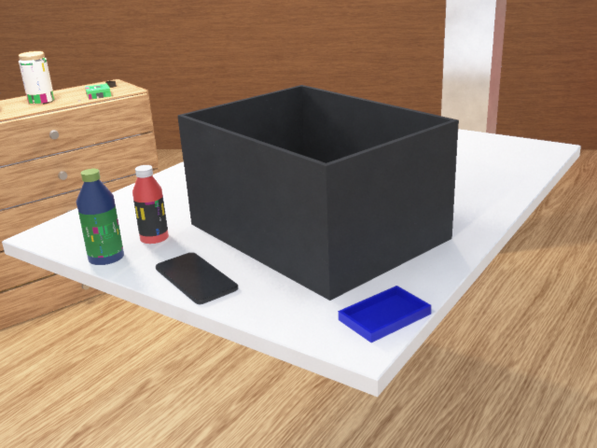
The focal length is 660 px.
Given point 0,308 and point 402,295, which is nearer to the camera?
point 402,295

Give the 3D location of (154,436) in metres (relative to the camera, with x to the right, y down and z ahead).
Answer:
(-0.355, 0.522, 1.625)

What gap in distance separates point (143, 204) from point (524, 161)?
34.55 inches

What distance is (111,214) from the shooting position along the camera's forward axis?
1.136 m

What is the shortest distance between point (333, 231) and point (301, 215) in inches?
2.37

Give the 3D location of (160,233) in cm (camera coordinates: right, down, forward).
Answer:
(-25.6, 1.8, 122.6)

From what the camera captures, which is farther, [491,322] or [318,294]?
[491,322]

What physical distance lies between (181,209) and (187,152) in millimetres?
185

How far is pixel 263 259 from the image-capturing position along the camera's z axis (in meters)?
1.130

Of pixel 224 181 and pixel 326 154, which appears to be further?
pixel 326 154

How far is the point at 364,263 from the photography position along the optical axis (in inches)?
41.13

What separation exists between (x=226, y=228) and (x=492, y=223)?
0.498m

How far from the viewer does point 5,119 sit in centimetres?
190.2

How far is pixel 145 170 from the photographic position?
3.875 ft

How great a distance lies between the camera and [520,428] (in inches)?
62.60

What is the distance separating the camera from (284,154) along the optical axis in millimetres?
991

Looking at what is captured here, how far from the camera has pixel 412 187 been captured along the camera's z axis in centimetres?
106.8

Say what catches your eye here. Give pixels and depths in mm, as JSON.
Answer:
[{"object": "tray", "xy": [383, 314], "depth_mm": 971}, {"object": "phone", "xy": [196, 278], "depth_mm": 1083}, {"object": "bottle", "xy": [149, 206], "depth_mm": 1196}]
